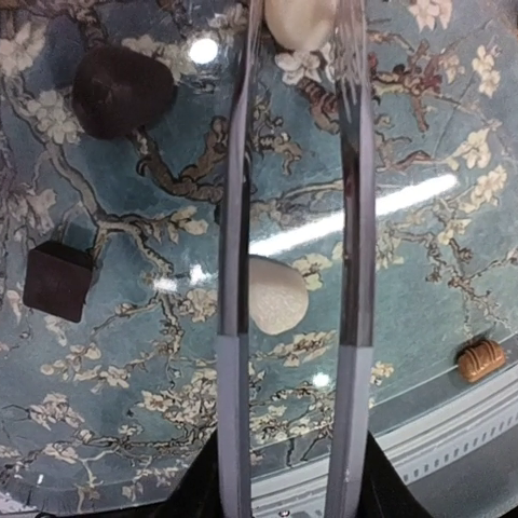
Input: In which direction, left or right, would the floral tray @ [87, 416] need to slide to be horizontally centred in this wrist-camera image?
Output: right
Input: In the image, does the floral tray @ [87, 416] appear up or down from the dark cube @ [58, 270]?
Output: down
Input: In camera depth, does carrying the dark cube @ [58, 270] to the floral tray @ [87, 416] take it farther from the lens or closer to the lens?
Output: farther
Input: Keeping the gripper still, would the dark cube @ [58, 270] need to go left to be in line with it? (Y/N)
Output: N
